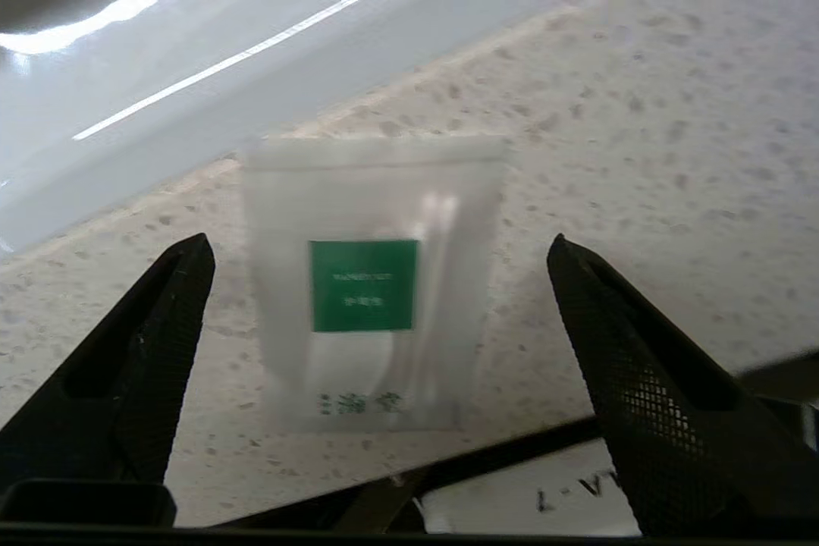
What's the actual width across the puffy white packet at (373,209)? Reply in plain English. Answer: A gripper closing on the puffy white packet at (373,209) needs an opening of about 6.8cm.
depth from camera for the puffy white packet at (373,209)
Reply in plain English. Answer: The range from the camera to the puffy white packet at (373,209) is 13.2cm.
